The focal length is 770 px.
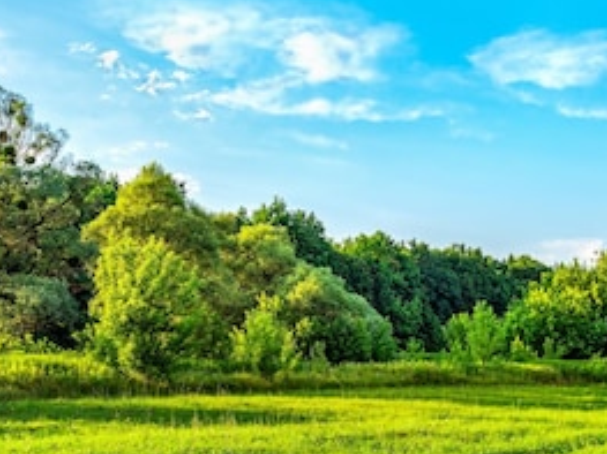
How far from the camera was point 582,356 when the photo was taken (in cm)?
6166

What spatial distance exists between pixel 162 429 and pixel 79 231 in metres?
36.6

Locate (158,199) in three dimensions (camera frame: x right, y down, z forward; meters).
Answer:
(-8.50, -1.60, 47.86)

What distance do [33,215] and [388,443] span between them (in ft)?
124

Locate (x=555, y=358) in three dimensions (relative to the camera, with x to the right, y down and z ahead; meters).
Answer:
(18.78, 9.84, 55.58)

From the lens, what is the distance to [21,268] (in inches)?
1989

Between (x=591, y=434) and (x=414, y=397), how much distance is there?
11.7 metres

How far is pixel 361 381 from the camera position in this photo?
36444 millimetres

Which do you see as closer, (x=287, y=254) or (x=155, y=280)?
(x=155, y=280)

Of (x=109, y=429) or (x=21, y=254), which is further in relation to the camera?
(x=21, y=254)

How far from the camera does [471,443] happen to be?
59.4 ft

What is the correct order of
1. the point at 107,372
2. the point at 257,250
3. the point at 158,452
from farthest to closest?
the point at 257,250, the point at 107,372, the point at 158,452

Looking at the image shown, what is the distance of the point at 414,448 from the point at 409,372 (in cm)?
2264

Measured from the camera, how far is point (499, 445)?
17.7 meters

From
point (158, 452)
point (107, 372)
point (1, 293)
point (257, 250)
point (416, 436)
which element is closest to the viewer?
point (158, 452)

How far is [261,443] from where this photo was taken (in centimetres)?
1705

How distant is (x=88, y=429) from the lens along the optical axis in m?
19.2

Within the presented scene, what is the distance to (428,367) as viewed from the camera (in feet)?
134

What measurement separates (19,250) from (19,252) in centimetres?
15

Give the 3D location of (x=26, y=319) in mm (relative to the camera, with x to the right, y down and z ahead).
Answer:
(-14777, 5071, 44029)

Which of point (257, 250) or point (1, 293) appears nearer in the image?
point (1, 293)

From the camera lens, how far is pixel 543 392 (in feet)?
119

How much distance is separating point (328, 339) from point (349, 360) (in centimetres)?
193
